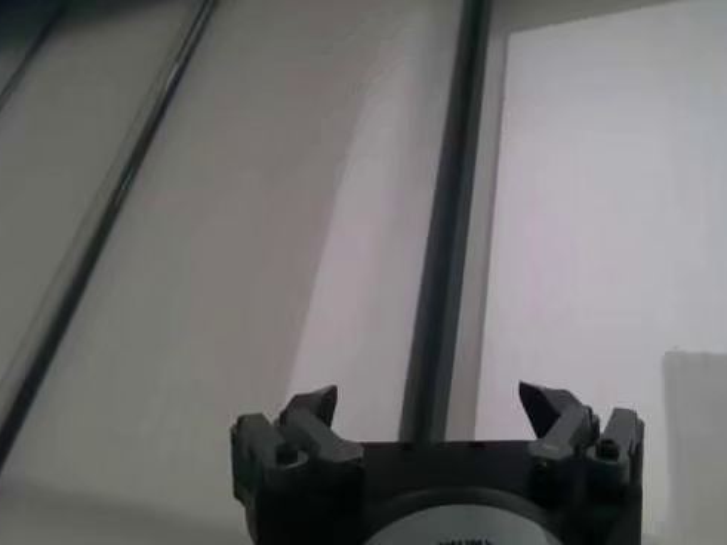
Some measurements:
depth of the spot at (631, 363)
Roughly 93.8 cm.
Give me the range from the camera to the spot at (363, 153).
Roughly 142.8 cm.
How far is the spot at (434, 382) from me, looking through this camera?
Roughly 106.0 cm.
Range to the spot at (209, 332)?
Roughly 134.5 cm.
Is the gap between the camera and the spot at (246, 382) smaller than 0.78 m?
No.
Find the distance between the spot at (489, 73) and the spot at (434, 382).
Roughly 93.6 cm.
